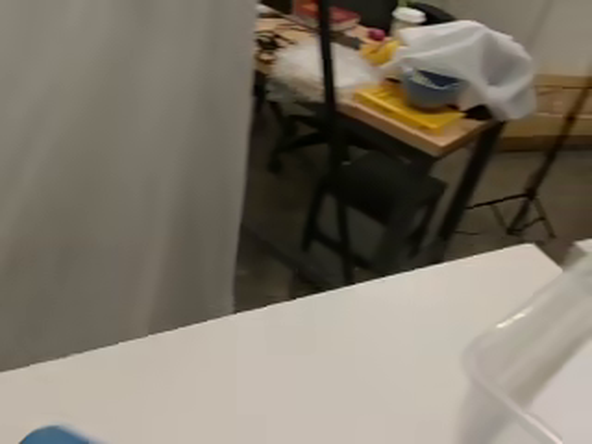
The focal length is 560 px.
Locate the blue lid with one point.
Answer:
(50,435)

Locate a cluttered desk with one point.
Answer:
[406,102]

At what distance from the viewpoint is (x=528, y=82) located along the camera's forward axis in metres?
1.408

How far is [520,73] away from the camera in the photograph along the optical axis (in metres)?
1.402

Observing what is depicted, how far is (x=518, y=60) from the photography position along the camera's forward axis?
1382 mm

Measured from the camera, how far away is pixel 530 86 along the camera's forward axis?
4.720ft

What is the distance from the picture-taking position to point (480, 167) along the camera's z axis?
1.737 metres

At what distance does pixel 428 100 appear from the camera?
52.29 inches

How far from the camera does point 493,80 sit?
1.413 metres

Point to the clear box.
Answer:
(528, 369)
